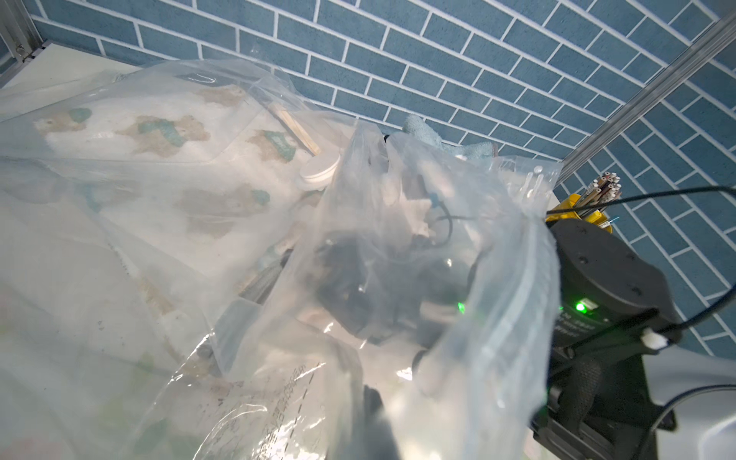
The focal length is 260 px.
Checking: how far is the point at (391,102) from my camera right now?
approx. 21.6 inches
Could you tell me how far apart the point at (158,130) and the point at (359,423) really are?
approx. 15.3 inches
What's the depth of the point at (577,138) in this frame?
approx. 26.8 inches
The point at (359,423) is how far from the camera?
approx. 2.9 inches
